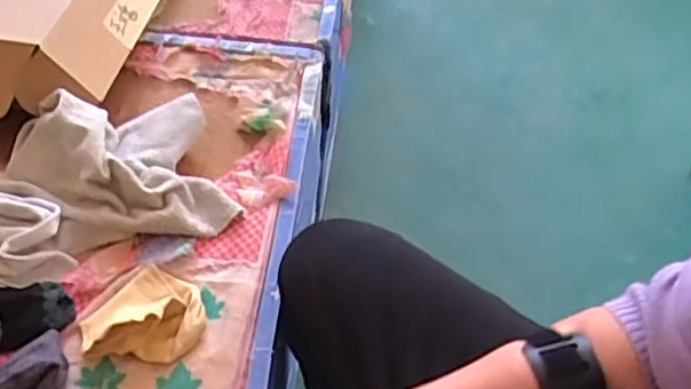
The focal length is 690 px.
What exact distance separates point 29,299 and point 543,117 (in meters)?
1.262

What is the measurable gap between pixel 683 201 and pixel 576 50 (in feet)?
1.491

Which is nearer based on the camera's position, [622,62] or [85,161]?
[85,161]

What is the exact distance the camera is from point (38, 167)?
2.277 feet

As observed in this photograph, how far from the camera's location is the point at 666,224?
4.643ft

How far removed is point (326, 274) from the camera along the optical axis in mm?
645

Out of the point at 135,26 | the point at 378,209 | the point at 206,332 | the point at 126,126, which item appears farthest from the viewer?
the point at 378,209

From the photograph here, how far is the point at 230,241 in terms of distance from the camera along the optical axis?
0.687 m

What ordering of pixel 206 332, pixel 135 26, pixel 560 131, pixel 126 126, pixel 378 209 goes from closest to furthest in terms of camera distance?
pixel 206 332
pixel 126 126
pixel 135 26
pixel 378 209
pixel 560 131

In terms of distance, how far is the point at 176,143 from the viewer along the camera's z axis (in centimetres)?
72.5

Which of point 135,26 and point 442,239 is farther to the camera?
point 442,239

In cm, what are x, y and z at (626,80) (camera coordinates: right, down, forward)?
(64.4, -26.1, 165.8)

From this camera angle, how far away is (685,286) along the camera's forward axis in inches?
15.21

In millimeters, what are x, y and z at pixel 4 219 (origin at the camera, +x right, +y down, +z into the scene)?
(-316, 22, 619)

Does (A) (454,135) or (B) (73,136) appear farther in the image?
(A) (454,135)

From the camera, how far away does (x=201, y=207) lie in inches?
27.31

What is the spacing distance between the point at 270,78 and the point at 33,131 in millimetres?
286

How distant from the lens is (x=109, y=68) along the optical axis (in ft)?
2.573

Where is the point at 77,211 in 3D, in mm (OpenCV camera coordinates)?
(-259, 16, 652)

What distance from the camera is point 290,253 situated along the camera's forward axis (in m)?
0.649

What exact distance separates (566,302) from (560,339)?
1037 mm

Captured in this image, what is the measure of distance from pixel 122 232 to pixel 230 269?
113 millimetres

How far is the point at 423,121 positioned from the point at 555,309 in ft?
1.666
